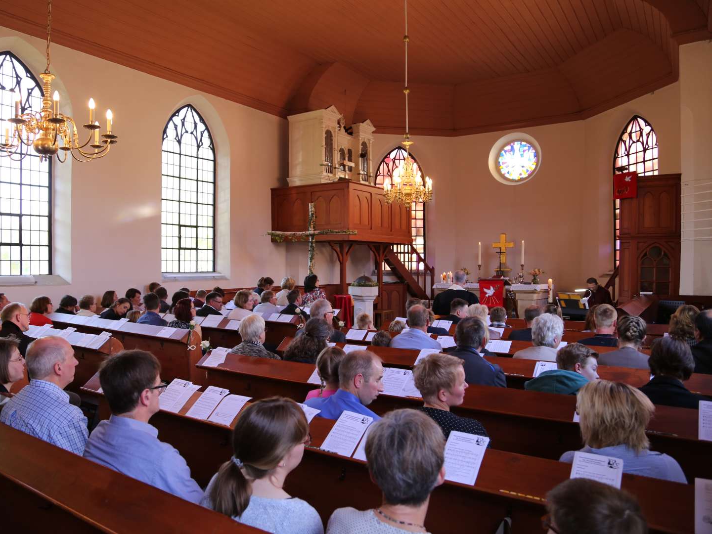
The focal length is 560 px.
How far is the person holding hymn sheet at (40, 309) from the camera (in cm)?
677.0
